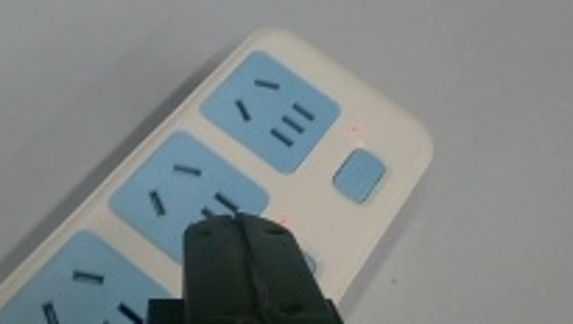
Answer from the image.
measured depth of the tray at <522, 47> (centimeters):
Can't see any tray.
distance camera to the small blue square switch button at <356, 177> (centimeters):
19.0
